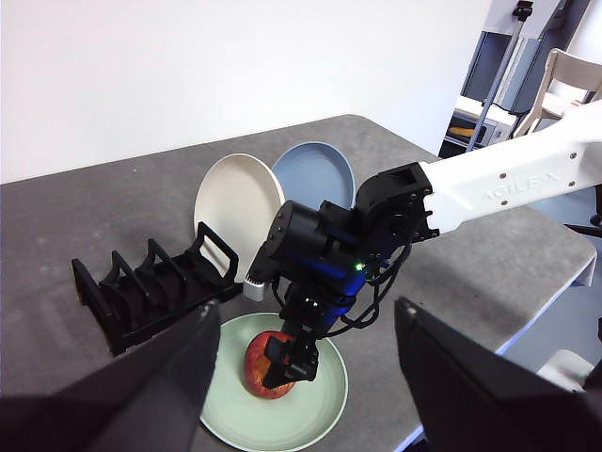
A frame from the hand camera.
What is the depth value of point (150, 157)? Tell me briefly.
The photo places point (150, 157) at a depth of 37.8 inches.
Estimate the distance from the camera to the apple at (254, 367). Answer in a sentence.
The z-distance from the camera to the apple at (254, 367) is 20.2 inches.
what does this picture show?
A robot arm with its gripper at a red apple on a pale green plate, on a dark table with a black rack and other dishes.
What's the camera depth reading for the plate at (320, 418)? Tell me briefly.
The plate at (320, 418) is at a depth of 20.5 inches.
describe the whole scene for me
A white and black robot arm reaches over a dark grey table, with its gripper at a red apple on a pale green plate. A black slotted rack sits to the left, with a cream dish and a blue plate behind it. A white wall runs behind the table, and part of a chair is visible at the upper right.
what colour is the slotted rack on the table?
Black
I'd like to know how much farther point (192, 425) is than point (49, 417) from where the camera is. Answer in a sentence.
The depth gap between point (49, 417) and the farther point (192, 425) is 2.0 inches.
